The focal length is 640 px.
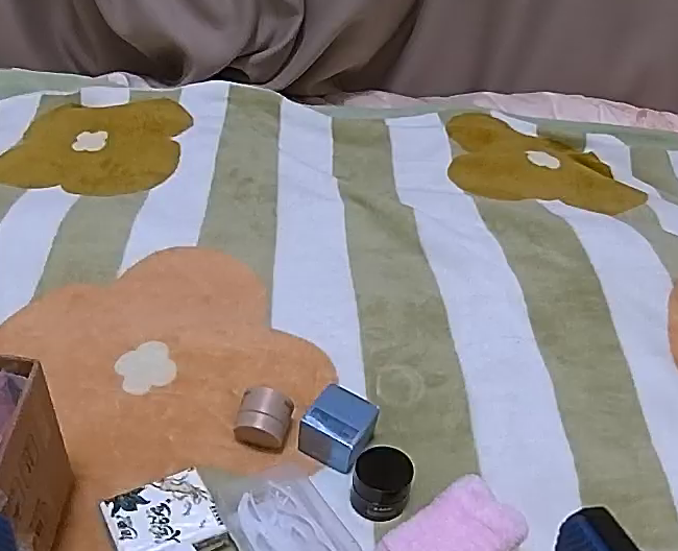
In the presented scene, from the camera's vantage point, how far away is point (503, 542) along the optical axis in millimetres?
320

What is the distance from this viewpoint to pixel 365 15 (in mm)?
906

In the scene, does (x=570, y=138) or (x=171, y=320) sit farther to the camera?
(x=570, y=138)

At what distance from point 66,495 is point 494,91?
97.3cm

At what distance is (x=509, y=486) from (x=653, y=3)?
3.049ft

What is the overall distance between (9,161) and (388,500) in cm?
61.8

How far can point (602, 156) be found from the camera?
0.82 metres

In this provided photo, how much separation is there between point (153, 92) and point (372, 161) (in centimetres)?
33.6

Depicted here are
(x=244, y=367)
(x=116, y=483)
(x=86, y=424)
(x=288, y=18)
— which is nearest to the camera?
(x=116, y=483)

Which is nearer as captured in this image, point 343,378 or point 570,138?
point 343,378

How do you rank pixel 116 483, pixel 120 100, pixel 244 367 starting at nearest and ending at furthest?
1. pixel 116 483
2. pixel 244 367
3. pixel 120 100

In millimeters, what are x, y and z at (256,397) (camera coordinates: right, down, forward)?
(-52, 77, 401)

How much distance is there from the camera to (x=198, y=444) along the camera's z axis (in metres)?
0.39

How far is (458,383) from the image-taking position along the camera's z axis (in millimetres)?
447

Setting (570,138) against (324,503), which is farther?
(570,138)

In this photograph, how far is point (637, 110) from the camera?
3.097 feet

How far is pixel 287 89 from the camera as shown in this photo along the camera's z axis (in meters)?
0.99

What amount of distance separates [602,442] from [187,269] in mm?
360

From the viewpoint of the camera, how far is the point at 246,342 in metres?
0.47

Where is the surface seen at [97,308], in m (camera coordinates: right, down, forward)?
(-0.193, 0.025, 0.491)

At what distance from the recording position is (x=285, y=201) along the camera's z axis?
0.66 m

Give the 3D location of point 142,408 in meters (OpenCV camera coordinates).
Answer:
(-0.130, 0.088, 0.407)

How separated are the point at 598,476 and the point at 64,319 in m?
0.41
